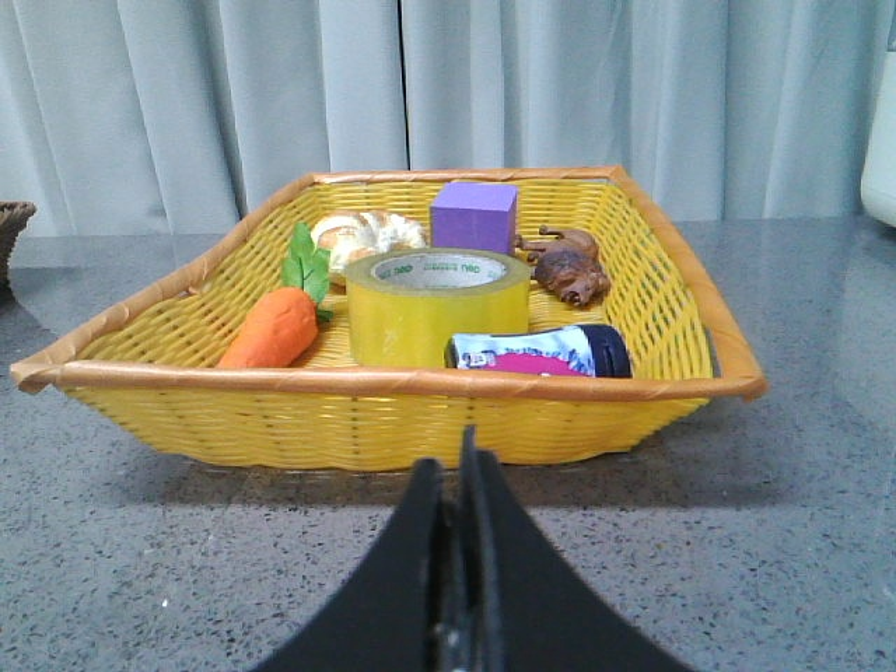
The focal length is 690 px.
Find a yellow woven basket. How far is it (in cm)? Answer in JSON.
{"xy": [422, 419], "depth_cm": 27.1}
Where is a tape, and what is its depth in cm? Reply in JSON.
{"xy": [412, 297], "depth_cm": 36.5}
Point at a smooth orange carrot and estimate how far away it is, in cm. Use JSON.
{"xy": [277, 329], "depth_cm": 39.2}
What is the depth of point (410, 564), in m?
0.080
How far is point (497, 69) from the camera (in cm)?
70.8
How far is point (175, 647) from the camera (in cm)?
22.6
